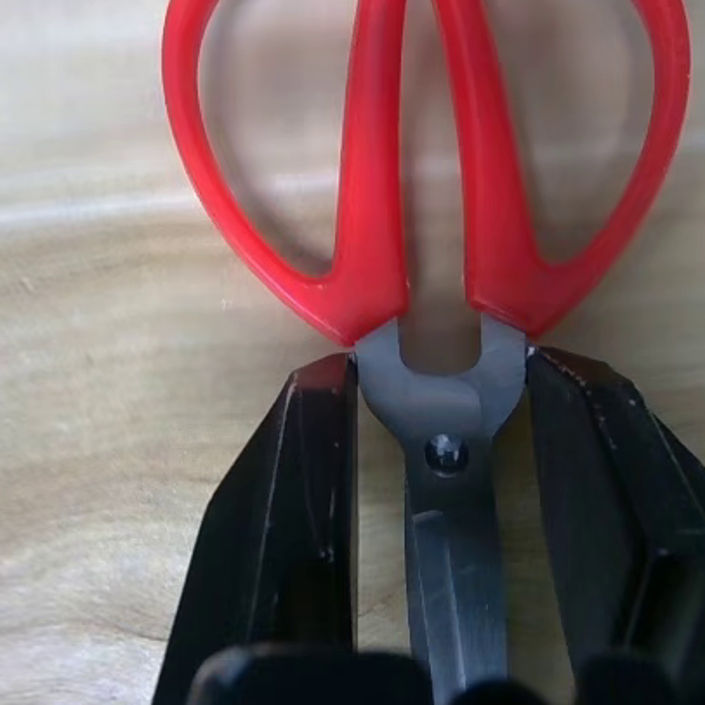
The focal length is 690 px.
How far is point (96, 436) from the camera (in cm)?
11.4
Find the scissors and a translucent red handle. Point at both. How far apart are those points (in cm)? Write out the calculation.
Scissors: pixel (447, 421), depth ≈ 9.9 cm
Translucent red handle: pixel (513, 285), depth ≈ 10.6 cm
Offset in the image plane ≈ 2.3 cm
Depth offset = 10.6 - 9.9 = 0.7 cm
Distance = √(offset in the image plane² + depth offset²) = √(2.3² + 0.7²) = 2.4 cm
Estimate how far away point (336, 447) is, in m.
0.079
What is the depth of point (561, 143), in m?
0.116
